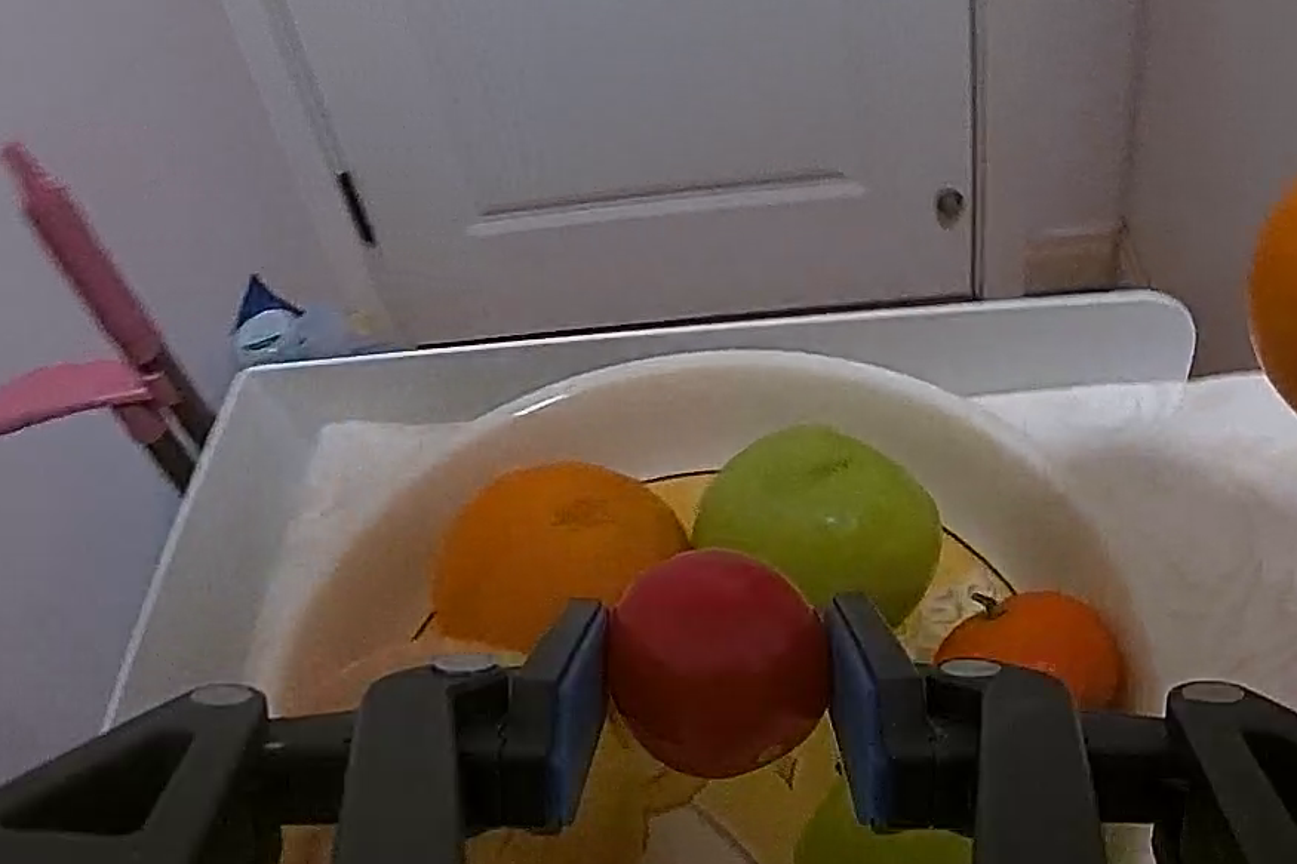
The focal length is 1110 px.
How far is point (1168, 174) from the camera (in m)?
1.140
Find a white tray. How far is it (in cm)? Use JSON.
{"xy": [203, 595], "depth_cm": 26.1}
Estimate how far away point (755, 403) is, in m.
0.285
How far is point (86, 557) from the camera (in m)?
0.837
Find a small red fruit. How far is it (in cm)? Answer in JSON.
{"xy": [715, 655], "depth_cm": 13.6}
